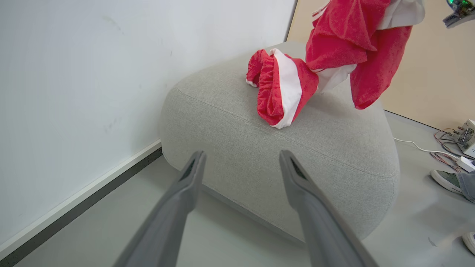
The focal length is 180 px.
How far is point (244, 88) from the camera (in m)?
0.42
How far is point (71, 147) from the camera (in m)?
0.39
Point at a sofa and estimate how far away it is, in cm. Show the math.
Location: (241, 141)
Edges: (182, 79), (393, 203)
Size in the image = sqrt((393 - 182)**2 + (203 - 79)**2) = 245 px
True size ~ 51.4 cm
Depth = focal length * true size / size in the image = 180 * 51.4 / 245 = 37.8 cm
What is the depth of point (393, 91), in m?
1.25
